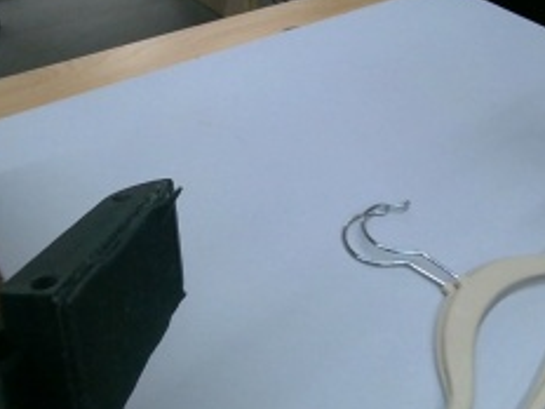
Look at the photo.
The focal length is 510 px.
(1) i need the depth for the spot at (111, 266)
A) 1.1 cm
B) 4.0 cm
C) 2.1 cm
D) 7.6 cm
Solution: D
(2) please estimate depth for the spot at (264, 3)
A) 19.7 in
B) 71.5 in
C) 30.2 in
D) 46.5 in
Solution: B
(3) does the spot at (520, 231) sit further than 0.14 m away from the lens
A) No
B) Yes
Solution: B
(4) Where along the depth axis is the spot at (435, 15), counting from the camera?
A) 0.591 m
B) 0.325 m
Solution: A
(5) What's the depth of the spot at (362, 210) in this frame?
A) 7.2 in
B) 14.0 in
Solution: B
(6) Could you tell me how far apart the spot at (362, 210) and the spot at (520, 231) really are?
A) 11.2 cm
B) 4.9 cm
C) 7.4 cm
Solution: A
